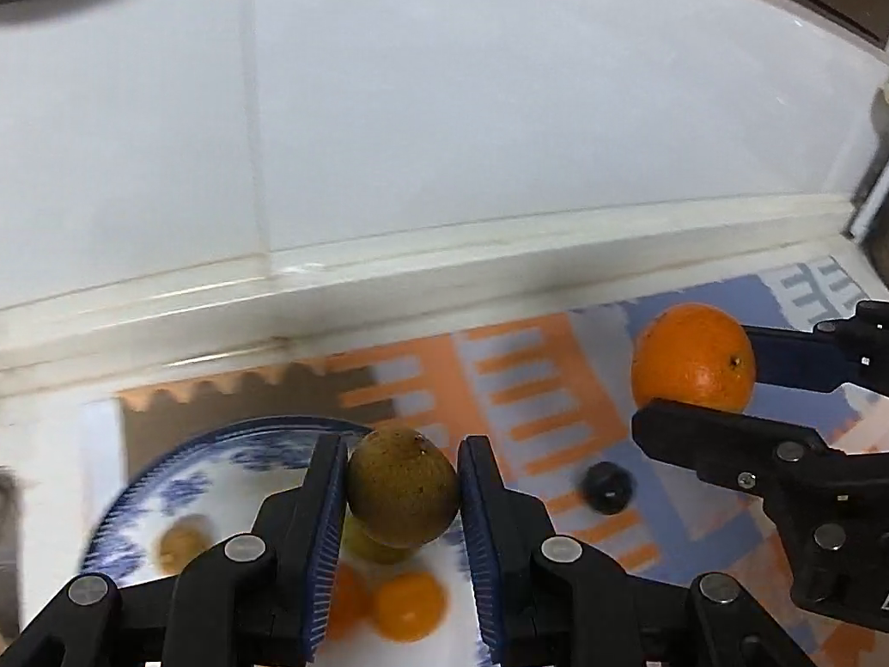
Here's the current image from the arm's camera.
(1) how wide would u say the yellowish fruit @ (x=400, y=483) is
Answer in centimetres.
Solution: The yellowish fruit @ (x=400, y=483) has a width of 2.6 centimetres.
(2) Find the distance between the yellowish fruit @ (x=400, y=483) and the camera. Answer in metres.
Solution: The distance from the camera to the yellowish fruit @ (x=400, y=483) is 0.104 metres.
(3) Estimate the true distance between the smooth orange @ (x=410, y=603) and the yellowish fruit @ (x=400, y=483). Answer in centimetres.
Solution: The distance from the smooth orange @ (x=410, y=603) to the yellowish fruit @ (x=400, y=483) is 12.6 centimetres.
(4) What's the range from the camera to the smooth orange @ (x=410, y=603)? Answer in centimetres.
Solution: The smooth orange @ (x=410, y=603) lies at roughly 19.7 centimetres from the camera.
